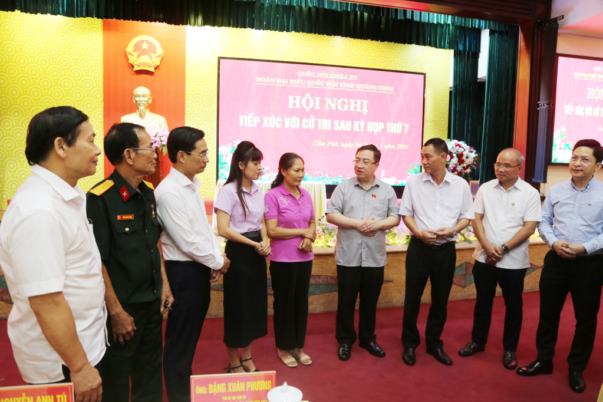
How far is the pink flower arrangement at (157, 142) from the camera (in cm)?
457.4
